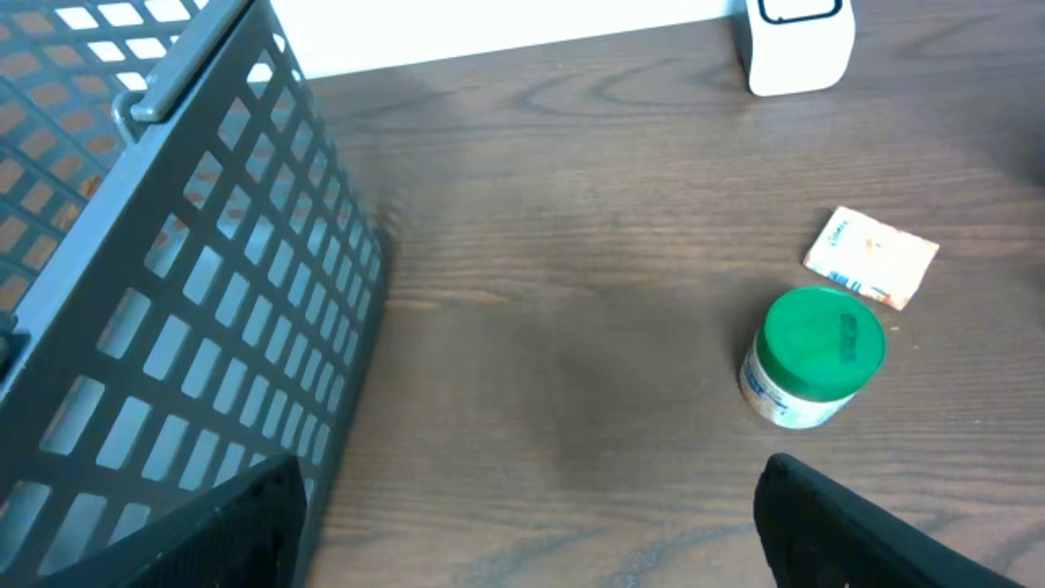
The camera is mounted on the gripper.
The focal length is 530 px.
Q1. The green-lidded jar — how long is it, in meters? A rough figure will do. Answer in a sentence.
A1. The physical length of the green-lidded jar comes to roughly 0.10 metres.

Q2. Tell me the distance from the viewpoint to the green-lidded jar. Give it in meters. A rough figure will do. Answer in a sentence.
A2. The green-lidded jar lies at roughly 0.30 metres from the camera.

